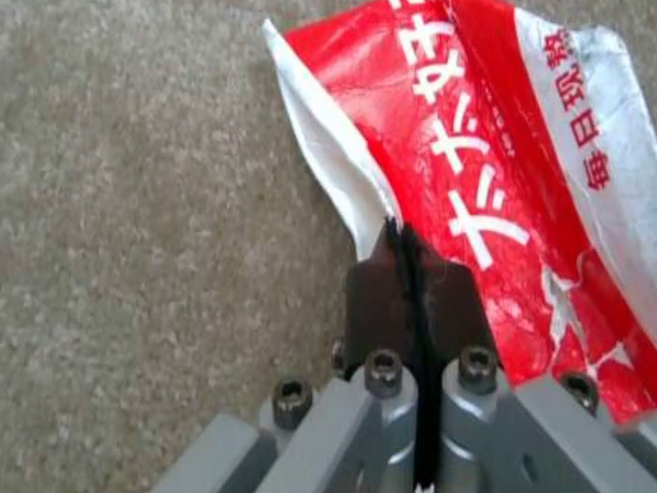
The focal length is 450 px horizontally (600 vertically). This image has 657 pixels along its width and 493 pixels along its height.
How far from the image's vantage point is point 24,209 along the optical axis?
0.151 meters

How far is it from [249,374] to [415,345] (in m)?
0.058

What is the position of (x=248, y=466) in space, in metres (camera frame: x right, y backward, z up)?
(-0.013, -0.074, -0.027)

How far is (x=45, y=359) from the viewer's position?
0.137 meters

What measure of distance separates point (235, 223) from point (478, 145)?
0.084 meters

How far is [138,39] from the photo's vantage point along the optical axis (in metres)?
0.173

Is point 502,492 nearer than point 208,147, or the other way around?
point 502,492

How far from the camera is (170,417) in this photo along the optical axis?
5.26 inches

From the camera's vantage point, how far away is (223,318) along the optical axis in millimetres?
143

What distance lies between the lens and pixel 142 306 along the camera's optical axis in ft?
0.470

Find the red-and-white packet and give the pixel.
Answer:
[517, 187]

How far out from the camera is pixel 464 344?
9.7cm

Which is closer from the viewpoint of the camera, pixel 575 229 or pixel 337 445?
pixel 337 445

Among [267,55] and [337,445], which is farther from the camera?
[267,55]

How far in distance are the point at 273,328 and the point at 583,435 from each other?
0.308 feet

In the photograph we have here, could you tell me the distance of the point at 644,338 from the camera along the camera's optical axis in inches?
5.27

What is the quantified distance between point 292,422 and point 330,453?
0.059ft

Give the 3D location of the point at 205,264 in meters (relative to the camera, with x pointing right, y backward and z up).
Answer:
(-0.039, -0.148, -0.004)
